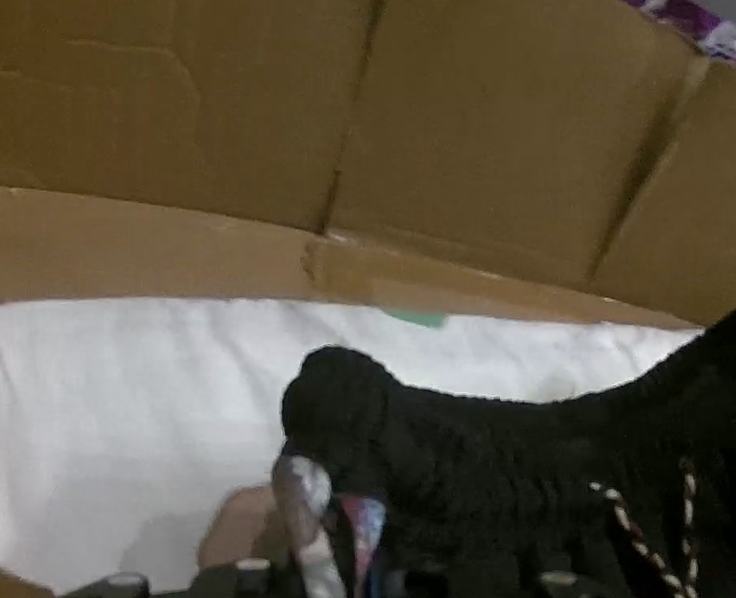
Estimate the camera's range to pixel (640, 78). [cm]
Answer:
34 cm
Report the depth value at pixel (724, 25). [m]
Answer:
0.37 m
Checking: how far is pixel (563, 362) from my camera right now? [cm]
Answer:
35 cm
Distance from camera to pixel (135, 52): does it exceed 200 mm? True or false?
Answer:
True
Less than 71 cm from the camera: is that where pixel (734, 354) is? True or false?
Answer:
True
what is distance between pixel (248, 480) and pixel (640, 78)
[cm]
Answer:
34 cm
